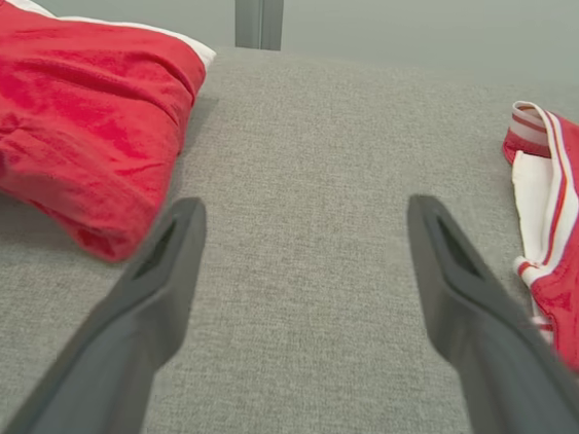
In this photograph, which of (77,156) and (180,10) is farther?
(180,10)

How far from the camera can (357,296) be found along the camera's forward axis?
24.6 centimetres

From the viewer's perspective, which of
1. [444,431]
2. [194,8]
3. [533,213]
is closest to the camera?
[444,431]

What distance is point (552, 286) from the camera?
0.244m

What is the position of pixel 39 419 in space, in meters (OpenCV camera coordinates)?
(-0.031, 0.025, 0.064)

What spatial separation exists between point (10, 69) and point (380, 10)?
0.546m

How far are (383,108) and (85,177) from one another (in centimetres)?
23.7

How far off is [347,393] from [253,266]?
0.074m

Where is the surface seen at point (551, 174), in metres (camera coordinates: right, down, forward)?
(0.156, -0.025, 0.301)

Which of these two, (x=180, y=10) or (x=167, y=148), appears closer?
(x=167, y=148)

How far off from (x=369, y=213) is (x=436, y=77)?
0.700ft

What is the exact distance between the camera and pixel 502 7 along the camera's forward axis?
661 mm

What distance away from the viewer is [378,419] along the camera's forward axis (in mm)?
208

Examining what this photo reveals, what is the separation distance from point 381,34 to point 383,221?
1.630 ft

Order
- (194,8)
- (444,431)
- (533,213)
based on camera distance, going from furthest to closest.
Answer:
1. (194,8)
2. (533,213)
3. (444,431)

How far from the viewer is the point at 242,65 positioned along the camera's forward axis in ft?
1.371

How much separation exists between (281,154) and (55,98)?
0.135 m

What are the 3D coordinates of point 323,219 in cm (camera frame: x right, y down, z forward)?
(1.8, 0.1, 28.0)

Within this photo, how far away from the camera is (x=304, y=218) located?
28.0 cm

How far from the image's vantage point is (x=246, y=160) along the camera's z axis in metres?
0.311

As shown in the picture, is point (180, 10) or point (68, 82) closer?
point (68, 82)

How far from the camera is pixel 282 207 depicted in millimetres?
284

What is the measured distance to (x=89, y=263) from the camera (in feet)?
0.808
